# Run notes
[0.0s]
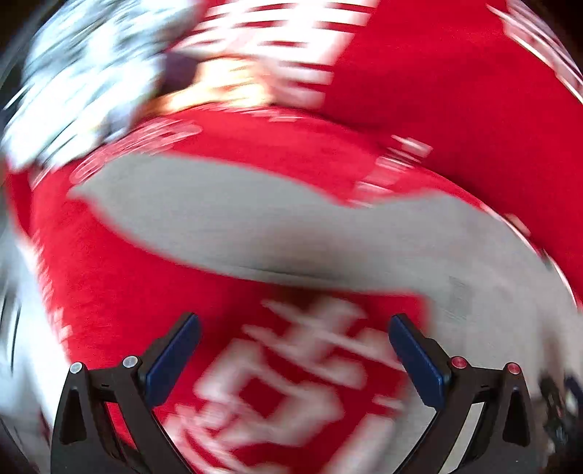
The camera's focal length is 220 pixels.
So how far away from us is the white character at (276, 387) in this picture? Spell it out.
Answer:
twelve centimetres
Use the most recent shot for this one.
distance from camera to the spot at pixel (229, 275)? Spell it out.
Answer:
fifteen centimetres
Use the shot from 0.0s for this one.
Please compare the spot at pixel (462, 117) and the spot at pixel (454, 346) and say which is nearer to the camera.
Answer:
the spot at pixel (454, 346)
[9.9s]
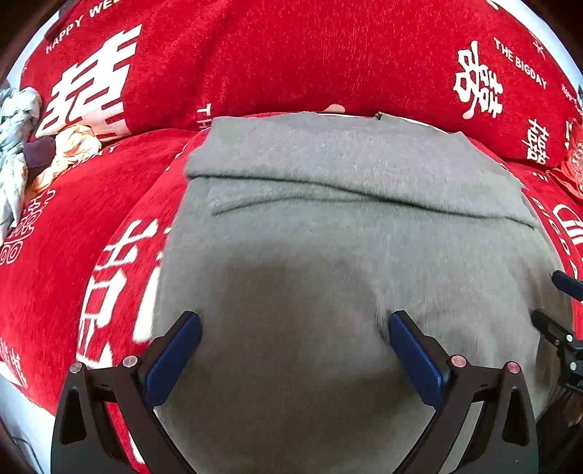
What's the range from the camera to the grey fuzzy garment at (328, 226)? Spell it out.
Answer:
fifteen centimetres
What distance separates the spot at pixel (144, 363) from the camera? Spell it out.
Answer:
six centimetres
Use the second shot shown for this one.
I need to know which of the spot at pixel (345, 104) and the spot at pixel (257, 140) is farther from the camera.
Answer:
the spot at pixel (345, 104)
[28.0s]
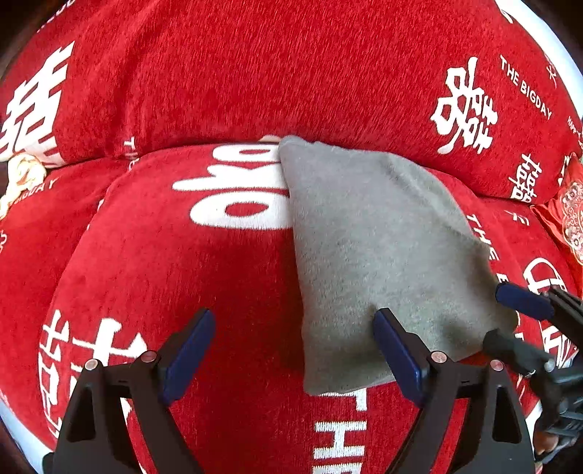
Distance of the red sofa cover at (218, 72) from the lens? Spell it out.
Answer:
twenty-one centimetres
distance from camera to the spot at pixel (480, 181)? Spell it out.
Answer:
thirty-six centimetres
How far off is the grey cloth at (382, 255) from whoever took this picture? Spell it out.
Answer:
fifteen centimetres
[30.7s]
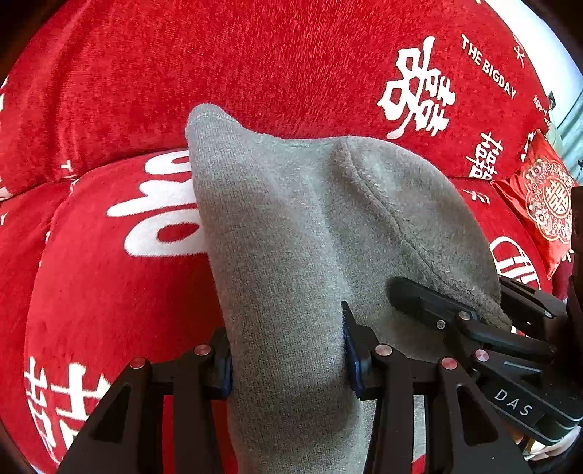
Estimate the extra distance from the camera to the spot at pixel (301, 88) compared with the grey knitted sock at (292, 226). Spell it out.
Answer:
twelve centimetres
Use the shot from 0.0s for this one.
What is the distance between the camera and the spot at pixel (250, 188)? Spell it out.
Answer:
twenty centimetres
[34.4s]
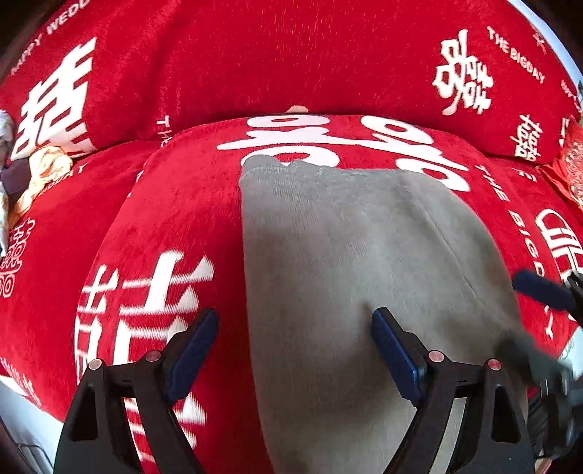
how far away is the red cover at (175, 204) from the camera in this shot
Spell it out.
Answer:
twenty-two centimetres
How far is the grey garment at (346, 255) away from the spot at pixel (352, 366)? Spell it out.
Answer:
seven centimetres
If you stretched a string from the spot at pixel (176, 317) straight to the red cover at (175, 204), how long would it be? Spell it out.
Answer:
thirteen centimetres
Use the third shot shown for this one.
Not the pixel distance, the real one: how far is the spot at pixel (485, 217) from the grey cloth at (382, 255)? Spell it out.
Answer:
thirty-five centimetres
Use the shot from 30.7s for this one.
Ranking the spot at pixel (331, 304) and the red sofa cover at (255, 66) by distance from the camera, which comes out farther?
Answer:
the red sofa cover at (255, 66)
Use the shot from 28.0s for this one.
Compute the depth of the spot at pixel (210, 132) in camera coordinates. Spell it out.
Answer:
twenty-nine centimetres
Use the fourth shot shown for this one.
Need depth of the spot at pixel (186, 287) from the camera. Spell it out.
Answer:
eighteen centimetres
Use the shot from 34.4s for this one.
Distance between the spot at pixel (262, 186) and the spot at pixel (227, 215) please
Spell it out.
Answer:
five centimetres
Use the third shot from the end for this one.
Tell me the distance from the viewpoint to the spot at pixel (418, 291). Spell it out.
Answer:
fourteen centimetres
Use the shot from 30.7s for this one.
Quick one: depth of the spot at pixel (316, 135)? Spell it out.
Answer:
thirty-one centimetres
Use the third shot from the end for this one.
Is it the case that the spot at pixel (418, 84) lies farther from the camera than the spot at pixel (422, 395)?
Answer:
yes
